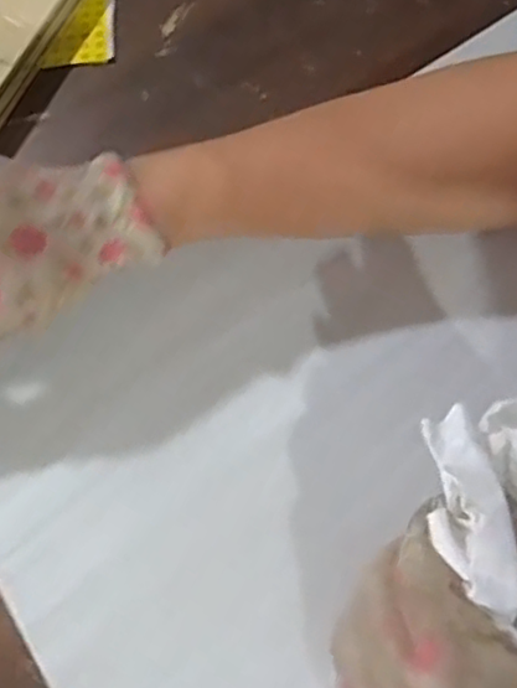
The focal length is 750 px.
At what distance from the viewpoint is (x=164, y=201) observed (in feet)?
0.94

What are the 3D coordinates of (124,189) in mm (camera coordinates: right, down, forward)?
(-51, -60, 282)

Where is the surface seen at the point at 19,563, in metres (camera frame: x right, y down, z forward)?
(-0.092, 0.081, 0.316)

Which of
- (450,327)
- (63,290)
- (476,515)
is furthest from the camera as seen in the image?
(450,327)

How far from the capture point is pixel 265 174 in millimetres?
288

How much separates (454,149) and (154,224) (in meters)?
0.12

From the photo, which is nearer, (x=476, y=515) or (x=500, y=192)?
(x=476, y=515)

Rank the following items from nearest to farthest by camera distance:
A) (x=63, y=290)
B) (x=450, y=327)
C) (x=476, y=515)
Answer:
(x=476, y=515)
(x=63, y=290)
(x=450, y=327)

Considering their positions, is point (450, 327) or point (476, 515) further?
point (450, 327)

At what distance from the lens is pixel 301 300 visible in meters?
0.35

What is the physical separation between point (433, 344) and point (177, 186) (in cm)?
13.5

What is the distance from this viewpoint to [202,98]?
0.58 metres

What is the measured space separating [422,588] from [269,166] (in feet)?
0.51

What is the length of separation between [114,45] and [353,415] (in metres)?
0.40

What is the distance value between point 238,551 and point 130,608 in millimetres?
45

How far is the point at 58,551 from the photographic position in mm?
317

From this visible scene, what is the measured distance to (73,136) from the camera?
570 mm

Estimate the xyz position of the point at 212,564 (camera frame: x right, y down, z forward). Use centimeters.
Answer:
(-1.7, 8.2, 31.5)

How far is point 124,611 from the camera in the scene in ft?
1.02

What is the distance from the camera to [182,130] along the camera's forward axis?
0.58 m

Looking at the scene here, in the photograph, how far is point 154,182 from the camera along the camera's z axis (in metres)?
0.28

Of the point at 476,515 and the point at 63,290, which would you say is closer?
the point at 476,515

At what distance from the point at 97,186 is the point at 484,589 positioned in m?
0.19
